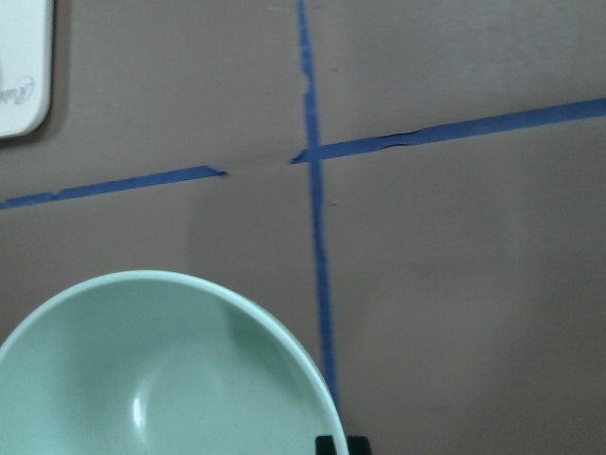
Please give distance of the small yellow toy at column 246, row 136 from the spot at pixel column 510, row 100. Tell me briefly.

I can't find the small yellow toy in this picture.

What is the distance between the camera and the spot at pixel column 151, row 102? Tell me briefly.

Roughly 37.6 centimetres from the viewpoint.

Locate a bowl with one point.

column 161, row 371

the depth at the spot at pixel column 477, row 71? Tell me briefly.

The depth is 27.6 centimetres.

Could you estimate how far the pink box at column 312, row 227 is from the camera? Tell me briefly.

I don't see a pink box.

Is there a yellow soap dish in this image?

No.

